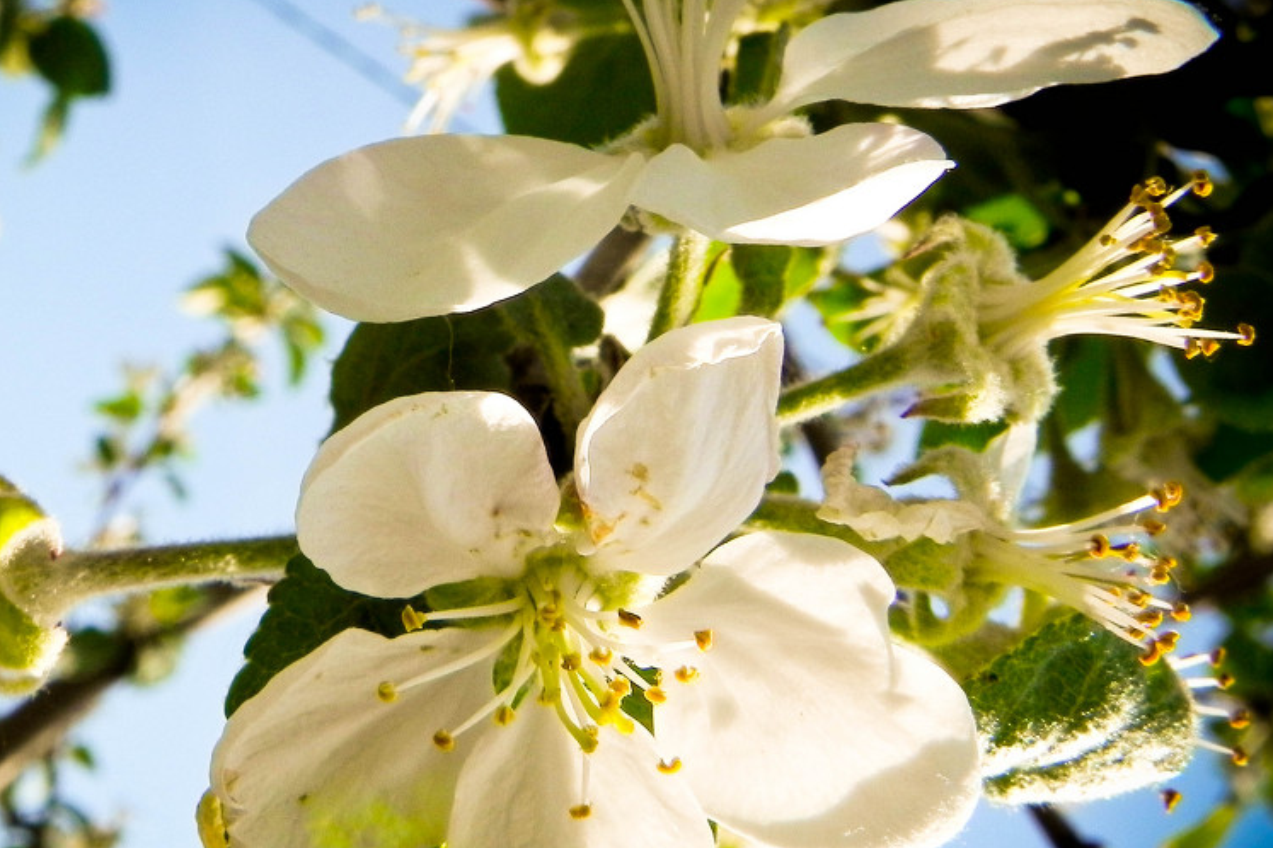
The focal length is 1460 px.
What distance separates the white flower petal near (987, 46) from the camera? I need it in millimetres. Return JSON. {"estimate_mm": 84}
